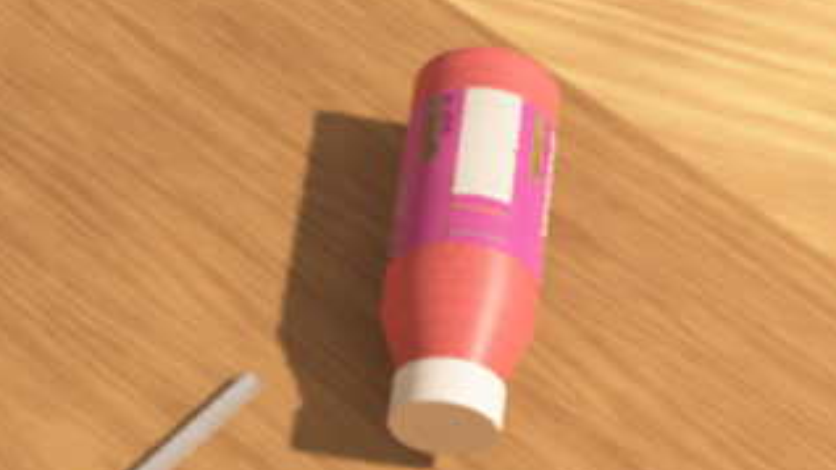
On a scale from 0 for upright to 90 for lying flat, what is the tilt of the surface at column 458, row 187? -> 72°
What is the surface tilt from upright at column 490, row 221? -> 81°
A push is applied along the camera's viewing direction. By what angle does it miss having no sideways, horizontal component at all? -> 34°
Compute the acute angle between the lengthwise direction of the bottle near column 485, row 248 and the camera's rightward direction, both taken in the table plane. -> 84°
